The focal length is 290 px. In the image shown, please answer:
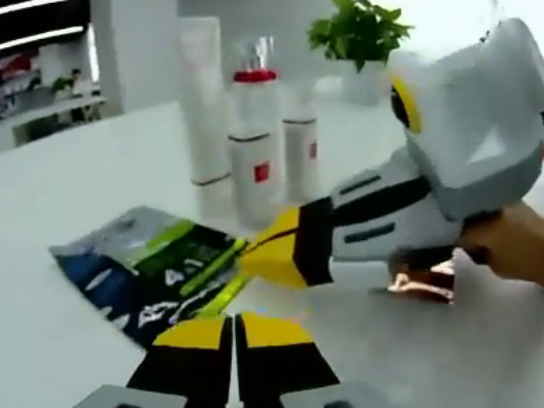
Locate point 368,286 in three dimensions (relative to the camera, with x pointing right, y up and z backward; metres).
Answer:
(0.049, -0.041, -0.138)

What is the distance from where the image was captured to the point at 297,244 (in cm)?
16.1

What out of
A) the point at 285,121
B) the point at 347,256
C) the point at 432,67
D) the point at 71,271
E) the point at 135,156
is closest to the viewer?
the point at 432,67

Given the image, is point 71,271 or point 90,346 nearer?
point 90,346

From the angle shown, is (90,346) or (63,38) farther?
(63,38)

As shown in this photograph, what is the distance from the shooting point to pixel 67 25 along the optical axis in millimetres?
3308

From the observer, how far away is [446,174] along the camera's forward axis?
104 mm

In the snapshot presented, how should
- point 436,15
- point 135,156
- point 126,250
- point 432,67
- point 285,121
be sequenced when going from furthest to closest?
point 436,15 → point 135,156 → point 285,121 → point 126,250 → point 432,67

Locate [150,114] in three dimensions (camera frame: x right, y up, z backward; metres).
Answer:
(-0.381, 0.283, -0.845)

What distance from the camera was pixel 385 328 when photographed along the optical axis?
158mm

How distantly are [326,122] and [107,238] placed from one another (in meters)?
0.51

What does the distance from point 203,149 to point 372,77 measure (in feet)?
2.40

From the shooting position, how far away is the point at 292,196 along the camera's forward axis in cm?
30.6

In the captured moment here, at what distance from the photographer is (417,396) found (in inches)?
4.48

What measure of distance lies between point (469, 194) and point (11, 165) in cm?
77.8

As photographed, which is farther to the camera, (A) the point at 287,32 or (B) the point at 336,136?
(A) the point at 287,32

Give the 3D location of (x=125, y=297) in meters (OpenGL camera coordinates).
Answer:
(-0.098, -0.067, -0.177)

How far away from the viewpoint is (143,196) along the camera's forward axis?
32.2 cm

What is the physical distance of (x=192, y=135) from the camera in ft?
0.82

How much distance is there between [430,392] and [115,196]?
1.190 ft

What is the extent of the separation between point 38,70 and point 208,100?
515.7 cm

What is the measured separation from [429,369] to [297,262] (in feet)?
0.33

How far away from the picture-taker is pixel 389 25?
75.8cm
